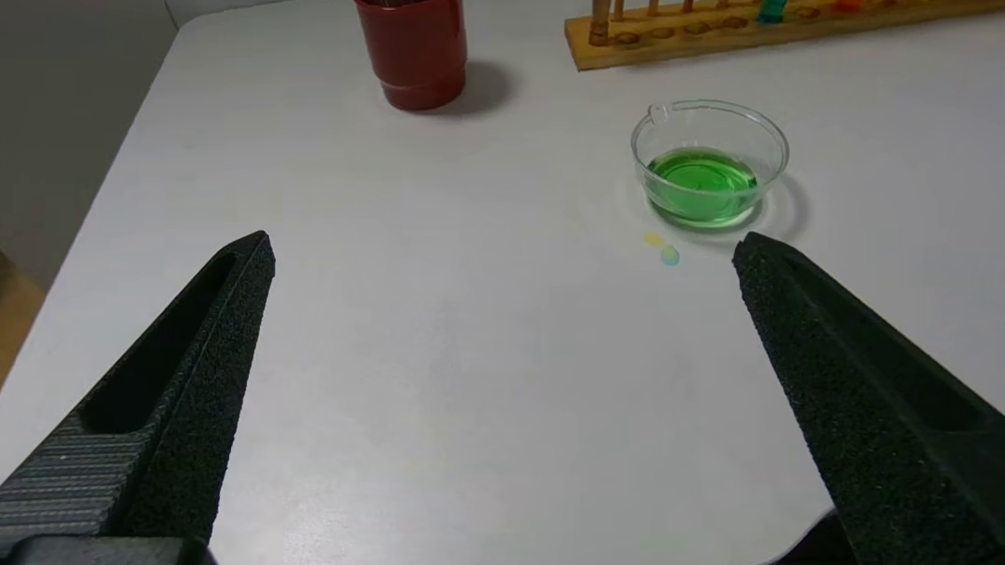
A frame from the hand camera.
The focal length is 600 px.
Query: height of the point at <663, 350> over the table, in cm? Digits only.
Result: 0.0
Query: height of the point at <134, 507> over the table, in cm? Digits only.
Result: 21.6
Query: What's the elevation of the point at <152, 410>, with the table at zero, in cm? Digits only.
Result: 21.4
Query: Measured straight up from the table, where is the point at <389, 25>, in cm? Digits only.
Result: 7.5
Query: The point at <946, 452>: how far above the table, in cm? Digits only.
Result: 20.8
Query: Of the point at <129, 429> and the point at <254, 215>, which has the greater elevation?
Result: point at <129, 429>
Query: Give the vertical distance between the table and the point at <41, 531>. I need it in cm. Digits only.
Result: 22.1
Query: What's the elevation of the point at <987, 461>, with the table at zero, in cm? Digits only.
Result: 20.8
